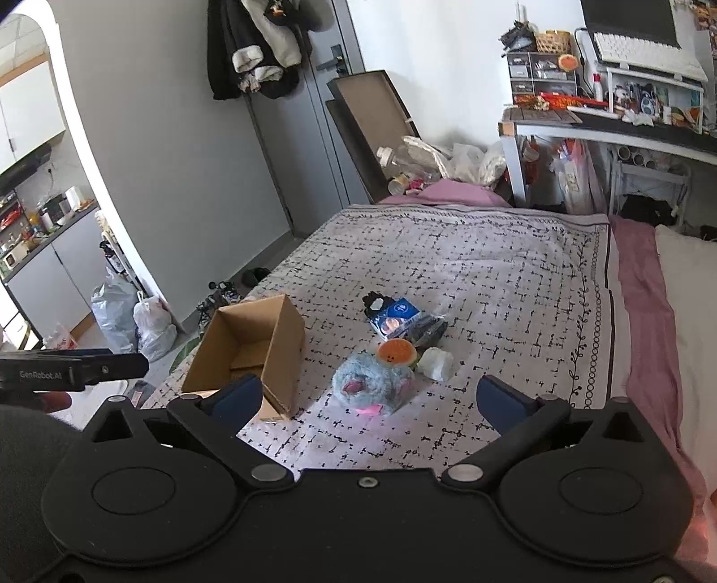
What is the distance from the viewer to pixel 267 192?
185.0 cm

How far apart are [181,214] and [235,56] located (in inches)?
31.11

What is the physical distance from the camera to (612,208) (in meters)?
0.87

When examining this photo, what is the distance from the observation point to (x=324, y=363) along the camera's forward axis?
0.55 metres

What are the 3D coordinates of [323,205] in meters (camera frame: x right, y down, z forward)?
(-0.251, -0.499, 1.805)

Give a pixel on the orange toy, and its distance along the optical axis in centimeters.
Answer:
(395, 352), 47.2 centimeters

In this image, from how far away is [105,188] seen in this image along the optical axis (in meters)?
1.06

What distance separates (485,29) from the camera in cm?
83.5

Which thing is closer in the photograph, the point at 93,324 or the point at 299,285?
the point at 299,285

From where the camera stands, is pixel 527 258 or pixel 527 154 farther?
pixel 527 154

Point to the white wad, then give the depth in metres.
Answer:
(436, 362), 0.442 metres

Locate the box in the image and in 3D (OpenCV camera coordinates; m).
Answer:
[251, 350], at (-0.224, 0.105, 0.606)

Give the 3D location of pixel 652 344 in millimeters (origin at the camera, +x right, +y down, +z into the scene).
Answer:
(419, 72, 358)

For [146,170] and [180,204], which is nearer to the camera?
[146,170]

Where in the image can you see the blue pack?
(397, 314)

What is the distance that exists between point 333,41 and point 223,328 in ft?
4.24

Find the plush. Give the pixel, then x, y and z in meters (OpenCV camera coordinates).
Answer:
(372, 386), at (0.004, 0.111, 0.400)

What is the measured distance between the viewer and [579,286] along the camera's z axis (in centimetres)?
51.6

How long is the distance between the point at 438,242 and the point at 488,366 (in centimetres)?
36.5

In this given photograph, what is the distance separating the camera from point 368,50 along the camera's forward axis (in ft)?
3.65

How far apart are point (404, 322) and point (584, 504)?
488 millimetres

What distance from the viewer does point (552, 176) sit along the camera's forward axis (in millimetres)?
996
